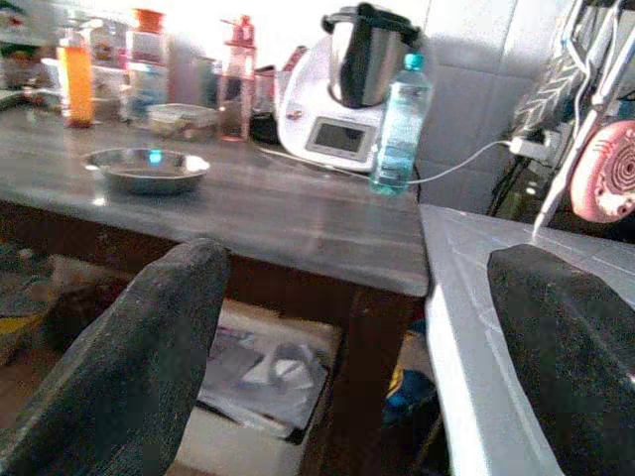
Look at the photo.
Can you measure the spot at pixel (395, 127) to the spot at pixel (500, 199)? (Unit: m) The distance is about 0.383 metres.
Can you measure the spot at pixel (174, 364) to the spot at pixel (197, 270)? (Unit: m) The distance is about 0.019 metres.
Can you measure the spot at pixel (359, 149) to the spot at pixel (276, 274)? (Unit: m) The distance is about 0.412 metres.
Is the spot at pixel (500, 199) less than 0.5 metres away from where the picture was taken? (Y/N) N
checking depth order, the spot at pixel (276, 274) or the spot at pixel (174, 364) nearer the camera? Looks like the spot at pixel (174, 364).
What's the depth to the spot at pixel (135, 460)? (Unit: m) Depth: 0.060 metres.
